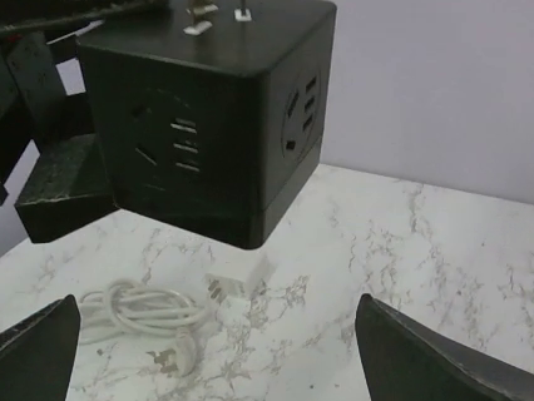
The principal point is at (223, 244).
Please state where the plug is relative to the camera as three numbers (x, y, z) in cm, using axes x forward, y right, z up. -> (47.8, -4.1, -10.8)
